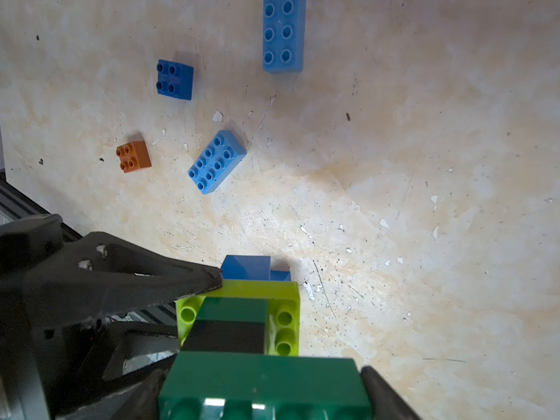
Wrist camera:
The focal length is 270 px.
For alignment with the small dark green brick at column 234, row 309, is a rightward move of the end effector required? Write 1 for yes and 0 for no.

0

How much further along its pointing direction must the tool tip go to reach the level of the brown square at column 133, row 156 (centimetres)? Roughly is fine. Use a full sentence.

The axial distance from the jaws to the brown square at column 133, row 156 is 28 cm.

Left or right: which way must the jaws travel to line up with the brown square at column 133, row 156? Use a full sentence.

The side of the gripper that the brown square at column 133, row 156 is on is the left.

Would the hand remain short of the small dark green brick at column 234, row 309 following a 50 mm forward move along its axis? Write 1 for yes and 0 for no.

0

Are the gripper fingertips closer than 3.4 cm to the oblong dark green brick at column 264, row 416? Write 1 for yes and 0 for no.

1

